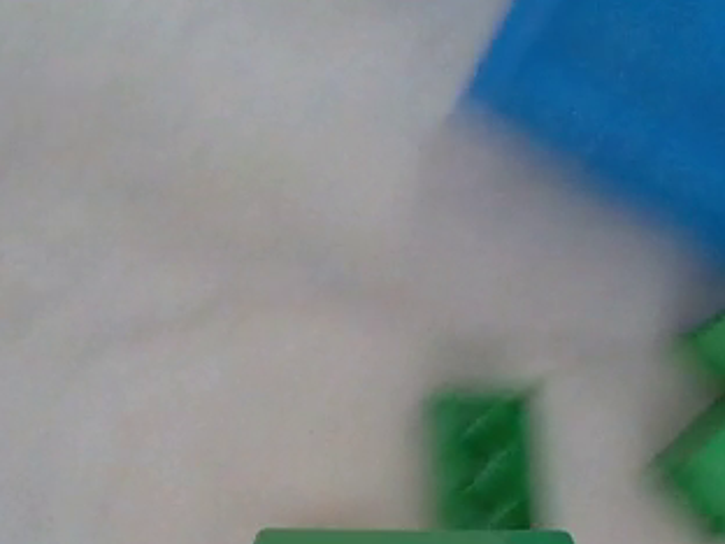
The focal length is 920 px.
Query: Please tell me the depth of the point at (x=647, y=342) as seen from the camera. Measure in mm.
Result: 302mm
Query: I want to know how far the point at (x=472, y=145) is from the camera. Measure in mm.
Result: 313mm
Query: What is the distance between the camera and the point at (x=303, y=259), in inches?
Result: 11.7in
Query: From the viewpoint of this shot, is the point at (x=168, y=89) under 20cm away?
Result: no
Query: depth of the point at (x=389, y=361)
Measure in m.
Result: 0.291m
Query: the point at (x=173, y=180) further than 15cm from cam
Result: yes
